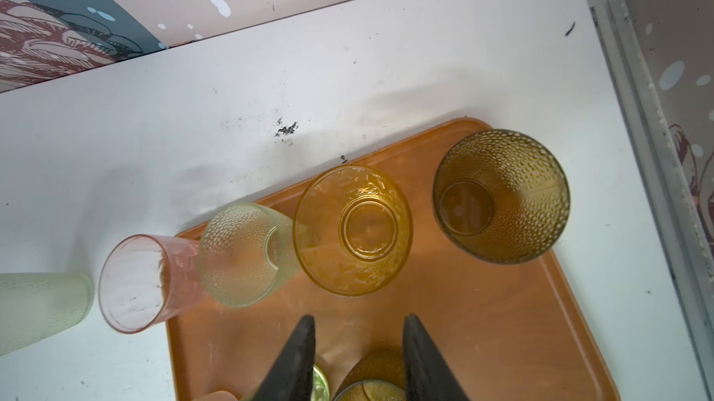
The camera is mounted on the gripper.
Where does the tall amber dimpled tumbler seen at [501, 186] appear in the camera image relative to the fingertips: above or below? Above
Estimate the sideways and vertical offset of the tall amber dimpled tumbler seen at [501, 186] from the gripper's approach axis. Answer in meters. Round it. Right by 0.12 m, down by 0.02 m
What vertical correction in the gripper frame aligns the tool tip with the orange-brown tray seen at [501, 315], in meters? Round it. Down by 0.12 m
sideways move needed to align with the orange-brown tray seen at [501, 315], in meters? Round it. Right by 0.13 m
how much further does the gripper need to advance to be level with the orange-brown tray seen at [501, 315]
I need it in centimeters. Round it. Around 9 cm
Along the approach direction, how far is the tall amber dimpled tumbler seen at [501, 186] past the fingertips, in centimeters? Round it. Around 14 cm
